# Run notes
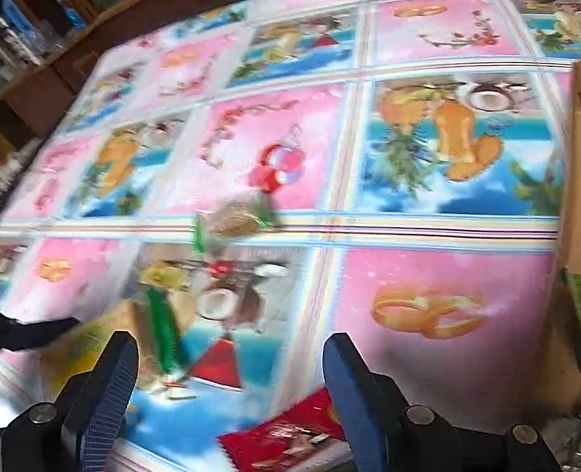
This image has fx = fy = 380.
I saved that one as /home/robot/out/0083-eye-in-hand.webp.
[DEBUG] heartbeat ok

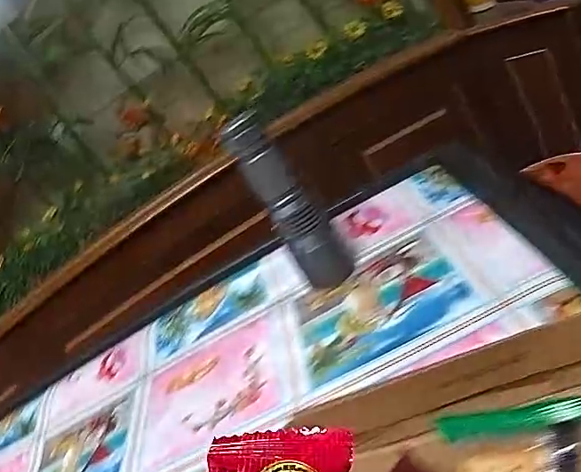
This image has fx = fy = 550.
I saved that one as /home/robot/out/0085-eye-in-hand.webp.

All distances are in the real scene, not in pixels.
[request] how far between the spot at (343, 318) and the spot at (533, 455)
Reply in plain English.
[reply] Between the spot at (343, 318) and the spot at (533, 455), the distance is 0.262m.
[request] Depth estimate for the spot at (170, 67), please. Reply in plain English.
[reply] The spot at (170, 67) lies at roughly 1.238m from the camera.
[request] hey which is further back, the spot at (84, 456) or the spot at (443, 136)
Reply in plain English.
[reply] Checking the spot at (84, 456) against the spot at (443, 136), the farther from the camera turns out to be the spot at (443, 136).
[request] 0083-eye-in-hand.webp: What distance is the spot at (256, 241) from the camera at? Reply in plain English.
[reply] From the look of it, the spot at (256, 241) is 0.220m from the camera.
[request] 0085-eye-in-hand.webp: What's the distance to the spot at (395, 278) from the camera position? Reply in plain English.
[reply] Seen from the camera, the spot at (395, 278) lies at a depth of 0.408m.
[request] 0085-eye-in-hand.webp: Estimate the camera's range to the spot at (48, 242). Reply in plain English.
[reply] The distance from the camera to the spot at (48, 242) is 1.274m.
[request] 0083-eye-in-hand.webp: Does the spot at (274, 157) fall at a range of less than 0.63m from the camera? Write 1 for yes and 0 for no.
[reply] 1
